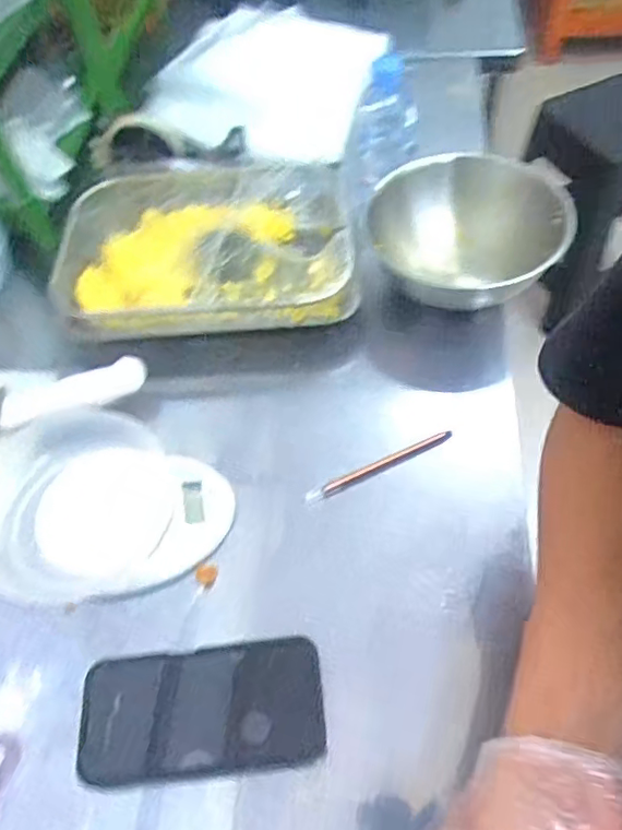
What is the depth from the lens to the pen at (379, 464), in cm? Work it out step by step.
Opposite edges: (305, 500), (452, 434)
Physical size across the line of sight ≈ 13.7 cm
Size in the image = √((452 - 305)² + (500 - 434)²) = 161 px
Focal length ≈ 640 px
Distance from the camera = focal length · physical size / size in the image = 640 · 13.7 / 161 = 54.5 cm
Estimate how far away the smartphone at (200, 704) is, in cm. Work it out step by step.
Opposite edges: (78, 733), (324, 703)
Physical size across the line of sight ≈ 17.2 cm
Size in the image = √((324 - 78)² + (733 - 703)²) = 248 px
Distance from the camera = focal length · physical size / size in the image = 640 · 17.2 / 248 = 44.4 cm
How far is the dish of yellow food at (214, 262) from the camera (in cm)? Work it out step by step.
Opposite edges: (54, 264), (354, 243)
Physical size across the line of sight ≈ 31.2 cm
Size in the image = √((354 - 54)² + (264 - 243)²) = 301 px
Distance from the camera = focal length · physical size / size in the image = 640 · 31.2 / 301 = 66.3 cm
